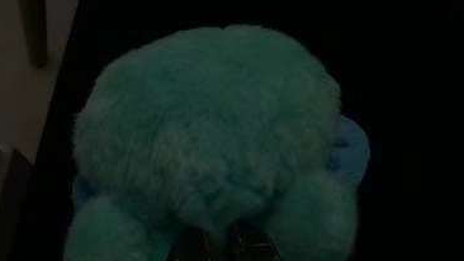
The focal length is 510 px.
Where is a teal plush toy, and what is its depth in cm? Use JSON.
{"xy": [208, 128], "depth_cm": 11.0}
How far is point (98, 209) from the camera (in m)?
0.12
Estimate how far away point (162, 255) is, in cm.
11.8
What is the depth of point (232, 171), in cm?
10.6
